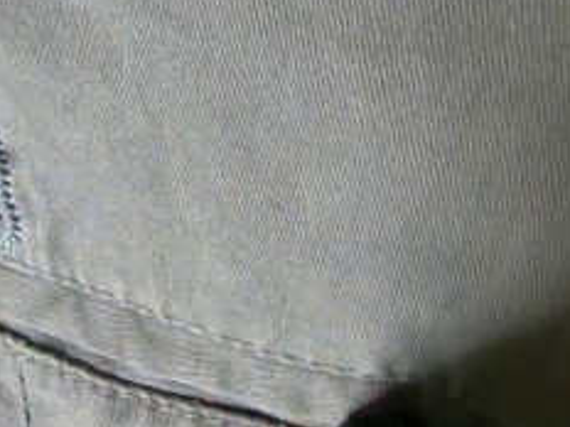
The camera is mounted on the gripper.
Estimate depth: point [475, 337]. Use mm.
85mm

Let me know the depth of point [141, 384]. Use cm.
11.2cm

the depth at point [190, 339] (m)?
0.105m

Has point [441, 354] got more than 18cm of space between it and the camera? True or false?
false

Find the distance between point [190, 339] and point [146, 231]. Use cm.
1.5cm

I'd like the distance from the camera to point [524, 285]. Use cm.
8.1cm

